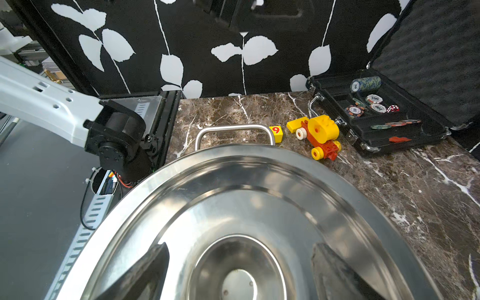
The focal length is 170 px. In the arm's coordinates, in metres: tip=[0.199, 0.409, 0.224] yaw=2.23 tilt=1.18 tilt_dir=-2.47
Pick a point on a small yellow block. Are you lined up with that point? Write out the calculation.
Small yellow block: pixel (294, 124)
Going straight down, the gripper lands at: (241, 288)
Offset right in the image ≈ 0.139 m
Offset up in the image ≈ 0.317 m
Image right, in the arm's axes = (cos(yaw), sin(yaw)) = (cos(2.23), sin(2.23)) = (-0.612, 0.790)
Image up, in the arm's axes = (-sin(yaw), cos(yaw)) = (-0.790, -0.612)
Move = offset right × image right + offset up × image up = 0.139 × (-0.612, 0.790) + 0.317 × (-0.790, -0.612) = (-0.335, -0.084) m
Goal = tip + move = (0.199, 0.409) + (-0.335, -0.084) = (-0.136, 0.325) m
Length of the move = √((-0.335)² + (-0.084)²) = 0.345 m
Lined up (within 0.02 m)? 0.345 ≥ 0.02, so no
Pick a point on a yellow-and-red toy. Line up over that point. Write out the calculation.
Yellow-and-red toy: pixel (319, 129)
Going straight down, the gripper lands at: (241, 288)
Offset right in the image ≈ 0.172 m
Offset up in the image ≈ 0.254 m
Image right, in the arm's axes = (cos(yaw), sin(yaw)) = (cos(2.23), sin(2.23)) = (-0.612, 0.790)
Image up, in the arm's axes = (-sin(yaw), cos(yaw)) = (-0.790, -0.612)
Move = offset right × image right + offset up × image up = 0.172 × (-0.612, 0.790) + 0.254 × (-0.790, -0.612) = (-0.306, -0.020) m
Goal = tip + move = (0.199, 0.409) + (-0.306, -0.020) = (-0.107, 0.389) m
Length of the move = √((-0.306)² + (-0.020)²) = 0.307 m
Lined up to begin with (within 0.02 m)? 0.307 ≥ 0.02, so no
